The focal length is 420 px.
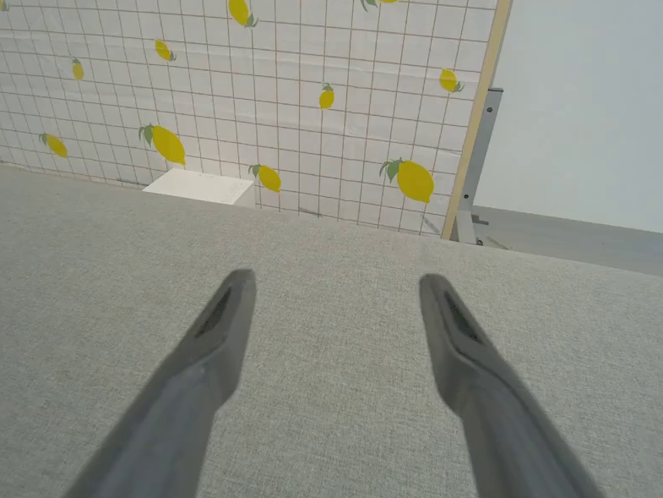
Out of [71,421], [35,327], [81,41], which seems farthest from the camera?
[81,41]

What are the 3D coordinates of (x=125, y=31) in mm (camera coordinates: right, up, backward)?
(-437, 462, -861)

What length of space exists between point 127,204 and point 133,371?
0.803 ft

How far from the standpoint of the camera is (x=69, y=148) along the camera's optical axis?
3.486 feet

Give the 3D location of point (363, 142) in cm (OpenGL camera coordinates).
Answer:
(7.0, 22.5, -87.9)

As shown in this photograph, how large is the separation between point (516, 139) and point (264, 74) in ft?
1.948

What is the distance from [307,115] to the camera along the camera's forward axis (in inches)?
34.42

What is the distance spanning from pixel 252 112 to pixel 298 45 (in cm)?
17.4

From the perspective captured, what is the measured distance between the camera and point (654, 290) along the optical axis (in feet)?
1.230

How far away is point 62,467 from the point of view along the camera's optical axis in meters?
0.210

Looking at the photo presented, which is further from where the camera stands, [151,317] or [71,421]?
[151,317]

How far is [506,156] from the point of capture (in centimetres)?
100.5

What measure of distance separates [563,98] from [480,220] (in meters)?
0.345

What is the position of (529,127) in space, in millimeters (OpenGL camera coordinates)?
(456, 279, -956)

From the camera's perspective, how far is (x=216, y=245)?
15.10 inches

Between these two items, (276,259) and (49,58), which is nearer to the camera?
(276,259)

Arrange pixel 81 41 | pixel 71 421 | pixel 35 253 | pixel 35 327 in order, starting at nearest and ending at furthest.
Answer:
pixel 71 421 → pixel 35 327 → pixel 35 253 → pixel 81 41

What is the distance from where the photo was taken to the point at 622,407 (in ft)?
0.852

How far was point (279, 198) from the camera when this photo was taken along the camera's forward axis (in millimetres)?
1000

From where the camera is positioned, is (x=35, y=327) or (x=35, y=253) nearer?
(x=35, y=327)

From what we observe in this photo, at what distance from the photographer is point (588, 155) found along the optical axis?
96.1 cm

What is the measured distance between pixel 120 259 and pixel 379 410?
0.824 feet

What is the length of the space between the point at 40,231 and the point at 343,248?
0.290m
